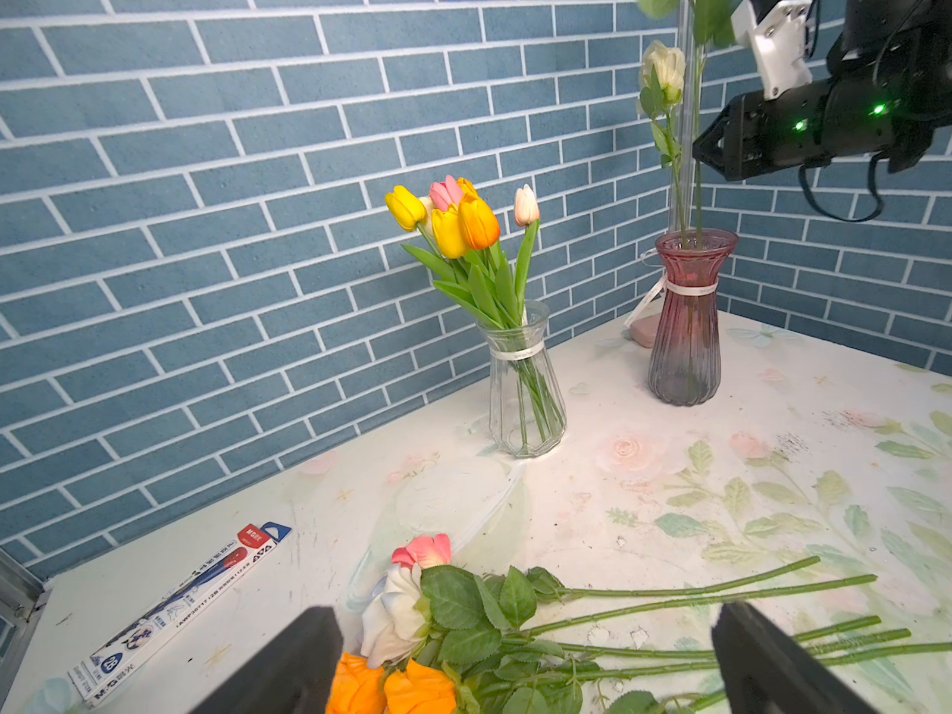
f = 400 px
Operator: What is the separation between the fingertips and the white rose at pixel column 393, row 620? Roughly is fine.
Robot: About 0.28 m.
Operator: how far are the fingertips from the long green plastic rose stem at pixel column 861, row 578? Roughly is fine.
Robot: About 0.42 m.
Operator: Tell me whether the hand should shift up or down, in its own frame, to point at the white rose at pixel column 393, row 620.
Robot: Down.
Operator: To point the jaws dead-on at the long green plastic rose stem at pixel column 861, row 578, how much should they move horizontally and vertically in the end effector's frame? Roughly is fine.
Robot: Right 0.31 m and down 0.22 m.
